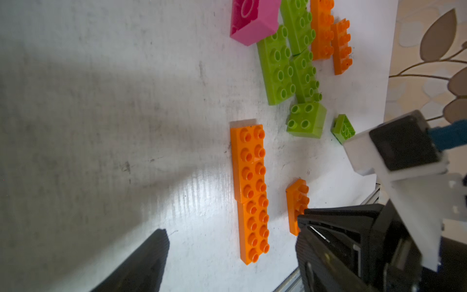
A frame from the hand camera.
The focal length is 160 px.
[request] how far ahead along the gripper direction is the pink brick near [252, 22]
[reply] 0.07 m.
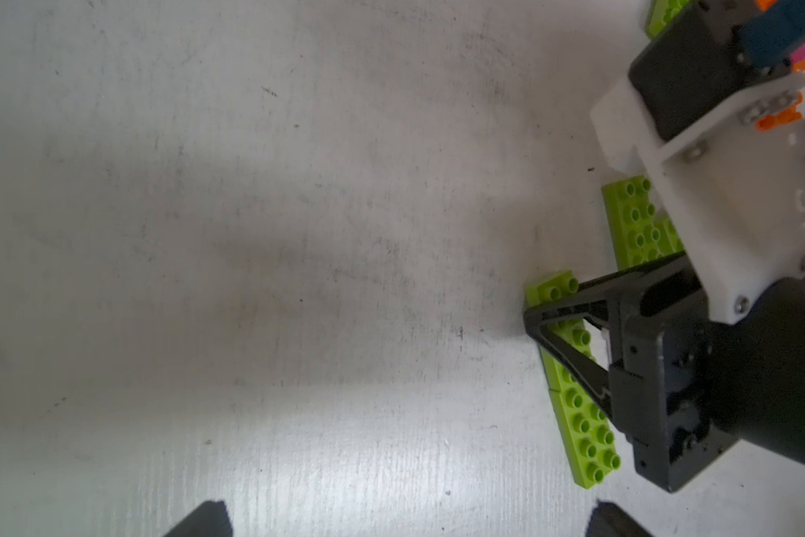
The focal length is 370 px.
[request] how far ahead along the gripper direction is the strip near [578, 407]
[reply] 0.11 m.
